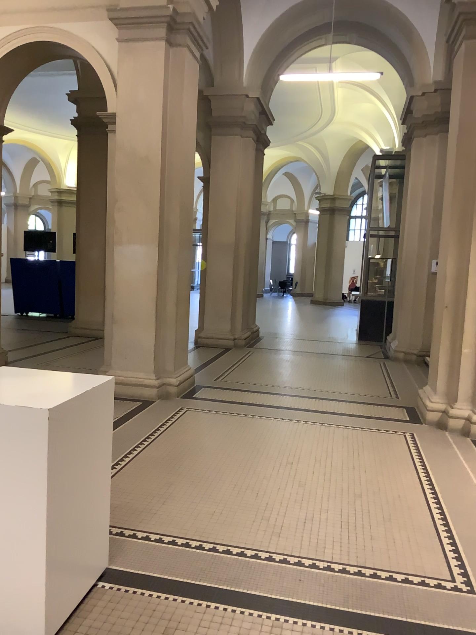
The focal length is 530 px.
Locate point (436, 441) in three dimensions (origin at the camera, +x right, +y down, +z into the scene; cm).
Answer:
(182, 120, 483)

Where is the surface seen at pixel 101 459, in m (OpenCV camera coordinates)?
(-0.64, 0.70, 2.50)

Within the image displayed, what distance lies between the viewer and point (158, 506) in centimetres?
335

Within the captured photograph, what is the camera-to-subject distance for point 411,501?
3.62 metres

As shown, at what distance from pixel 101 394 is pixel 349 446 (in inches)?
110

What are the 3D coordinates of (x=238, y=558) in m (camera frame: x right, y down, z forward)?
(0.01, 1.32, 2.82)

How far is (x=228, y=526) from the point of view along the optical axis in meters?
3.15

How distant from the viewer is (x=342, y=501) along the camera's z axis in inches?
140

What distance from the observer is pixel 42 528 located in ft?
6.66

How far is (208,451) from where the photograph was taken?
171 inches

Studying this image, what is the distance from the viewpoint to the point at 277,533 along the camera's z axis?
3.09 meters

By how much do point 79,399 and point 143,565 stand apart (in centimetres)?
105

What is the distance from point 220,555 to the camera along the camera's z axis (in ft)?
9.30

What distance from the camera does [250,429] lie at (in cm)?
497

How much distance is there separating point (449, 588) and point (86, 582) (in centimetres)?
177

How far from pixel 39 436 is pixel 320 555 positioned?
1.71m
